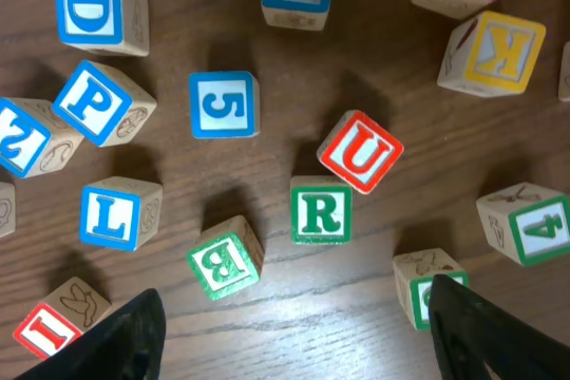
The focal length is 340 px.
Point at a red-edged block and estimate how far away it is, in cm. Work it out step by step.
Location: (359, 151)
Edge pixels: (333, 130), (385, 171)
Span in the image = sqrt((385 - 333)^2 + (171 - 130)^2) = 66 px
Real span ≈ 3.2 cm
Depth = focal length * real span / span in the image = 340 * 3.2 / 66 = 16.5 cm
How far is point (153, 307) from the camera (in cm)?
8.9
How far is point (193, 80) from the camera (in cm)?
15.8
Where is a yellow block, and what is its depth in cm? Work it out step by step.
Location: (509, 36)
Edge pixels: (474, 44), (535, 60)
Span in the image = sqrt((535 - 474)^2 + (60 - 44)^2) = 63 px
Real span ≈ 2.9 cm
Depth = focal length * real span / span in the image = 340 * 2.9 / 63 = 15.7 cm
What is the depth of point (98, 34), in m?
0.156
